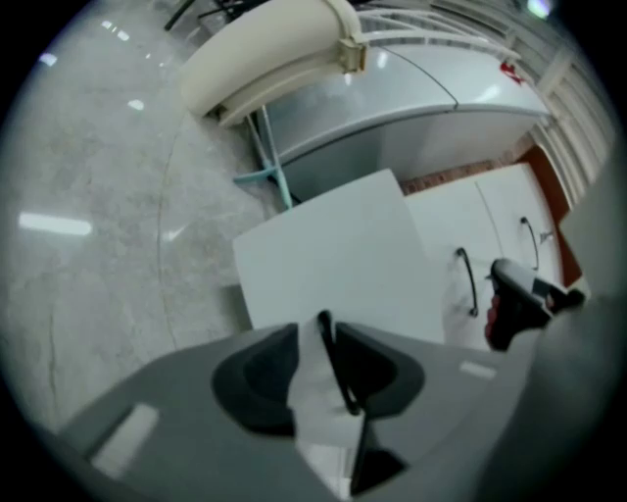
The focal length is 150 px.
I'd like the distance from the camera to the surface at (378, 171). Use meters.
0.572 meters, roughly.

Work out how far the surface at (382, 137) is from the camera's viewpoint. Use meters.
0.375 meters.

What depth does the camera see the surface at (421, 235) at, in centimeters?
About 19.0 centimeters.

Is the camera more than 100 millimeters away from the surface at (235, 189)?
Yep

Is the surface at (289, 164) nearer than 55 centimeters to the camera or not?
Yep

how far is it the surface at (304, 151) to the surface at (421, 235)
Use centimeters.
Somewhere around 37.0 centimeters.

